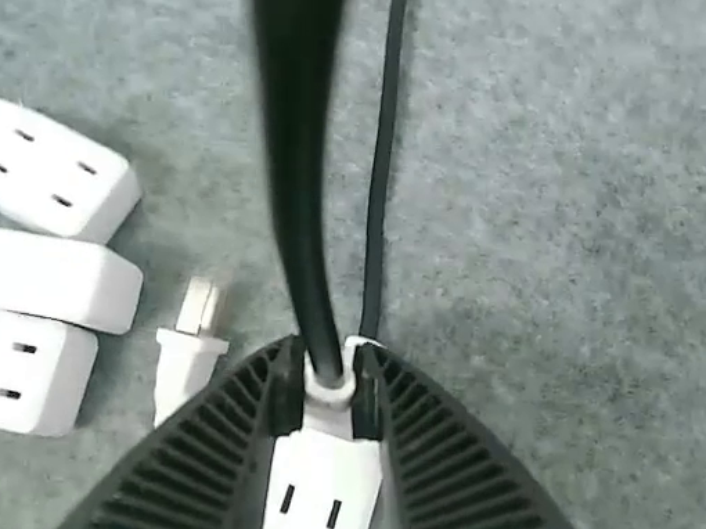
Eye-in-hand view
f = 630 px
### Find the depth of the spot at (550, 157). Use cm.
Its depth is about 21.3 centimeters.

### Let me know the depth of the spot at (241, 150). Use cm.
The spot at (241, 150) sits about 21.5 centimeters away.

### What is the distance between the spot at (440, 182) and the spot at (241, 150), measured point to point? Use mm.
Estimated: 69 millimeters.

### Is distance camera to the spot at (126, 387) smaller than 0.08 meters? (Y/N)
N

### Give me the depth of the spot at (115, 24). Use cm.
22.9 centimeters, roughly.

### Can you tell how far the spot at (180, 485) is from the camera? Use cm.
Depth: 8.9 centimeters.

